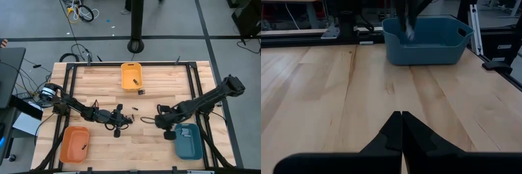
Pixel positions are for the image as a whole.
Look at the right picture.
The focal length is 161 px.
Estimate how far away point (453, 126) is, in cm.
23.8
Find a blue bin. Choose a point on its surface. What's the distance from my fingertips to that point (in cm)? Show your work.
Where the fingertips would meet: pixel (400, 118), depth ~ 11.0 cm
Blue bin: pixel (426, 41), depth ~ 46.9 cm
Forward = object depth - fingertip depth = 46.9 - 11.0 = 35.9 cm
Right of the fingertips ~ 11.0 cm
Down from the fingertips ~ -16.2 cm
Distance = sqrt(forward**2 + right**2 + down**2) = sqrt(35.9**2 + 11.0**2 + (-16.2)**2) = 40.9 cm
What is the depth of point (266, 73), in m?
0.370
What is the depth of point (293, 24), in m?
2.590
